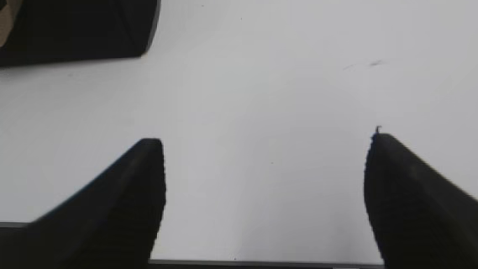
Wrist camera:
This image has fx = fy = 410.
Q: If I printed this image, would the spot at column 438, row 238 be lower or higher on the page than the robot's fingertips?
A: lower
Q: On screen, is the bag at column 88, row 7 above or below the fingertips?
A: above
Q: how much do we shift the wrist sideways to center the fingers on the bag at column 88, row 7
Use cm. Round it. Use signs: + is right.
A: -15
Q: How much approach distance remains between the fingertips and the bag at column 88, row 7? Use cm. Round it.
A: 26
